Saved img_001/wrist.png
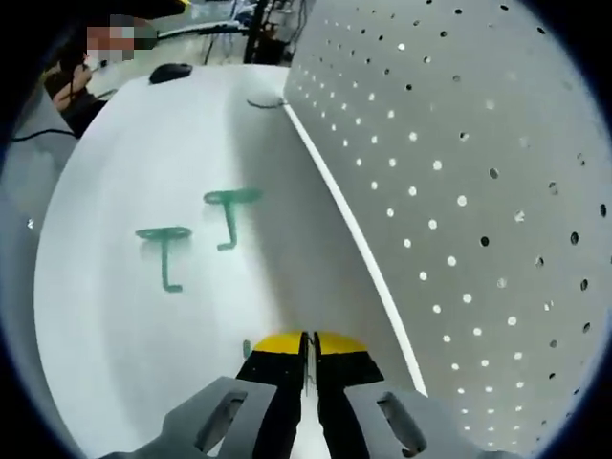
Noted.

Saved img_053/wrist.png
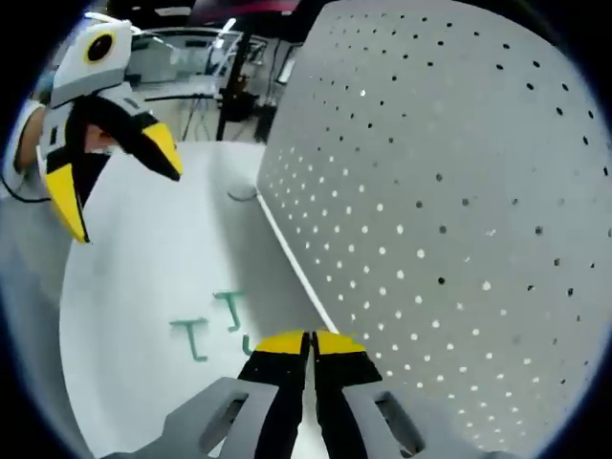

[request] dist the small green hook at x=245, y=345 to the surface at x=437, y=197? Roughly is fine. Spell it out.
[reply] twenty-two centimetres
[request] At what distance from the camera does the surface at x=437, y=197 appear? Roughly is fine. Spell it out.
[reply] twelve centimetres
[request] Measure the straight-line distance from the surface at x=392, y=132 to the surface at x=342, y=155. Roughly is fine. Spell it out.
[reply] six centimetres
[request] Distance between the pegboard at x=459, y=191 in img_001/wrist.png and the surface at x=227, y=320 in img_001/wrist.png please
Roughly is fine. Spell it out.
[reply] sixteen centimetres
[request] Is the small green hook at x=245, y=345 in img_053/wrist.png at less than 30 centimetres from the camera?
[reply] yes
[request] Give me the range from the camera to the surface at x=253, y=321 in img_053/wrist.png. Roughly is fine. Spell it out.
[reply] twenty-one centimetres
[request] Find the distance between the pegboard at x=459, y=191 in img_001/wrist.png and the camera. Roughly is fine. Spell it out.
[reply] nine centimetres
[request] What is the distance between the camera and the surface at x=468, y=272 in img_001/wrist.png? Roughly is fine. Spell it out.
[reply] nine centimetres
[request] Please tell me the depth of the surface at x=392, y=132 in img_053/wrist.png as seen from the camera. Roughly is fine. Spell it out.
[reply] fourteen centimetres
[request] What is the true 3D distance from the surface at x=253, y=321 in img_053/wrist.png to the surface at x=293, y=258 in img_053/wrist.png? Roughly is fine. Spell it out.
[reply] eleven centimetres
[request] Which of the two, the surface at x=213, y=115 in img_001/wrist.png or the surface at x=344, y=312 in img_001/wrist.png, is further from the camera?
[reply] the surface at x=213, y=115 in img_001/wrist.png
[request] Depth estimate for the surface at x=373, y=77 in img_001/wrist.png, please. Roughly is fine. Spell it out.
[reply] twelve centimetres
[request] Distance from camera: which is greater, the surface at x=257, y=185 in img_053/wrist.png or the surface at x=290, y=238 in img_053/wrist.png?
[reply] the surface at x=257, y=185 in img_053/wrist.png
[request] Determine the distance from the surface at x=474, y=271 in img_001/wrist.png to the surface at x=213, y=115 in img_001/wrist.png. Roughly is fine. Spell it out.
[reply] thirty-one centimetres
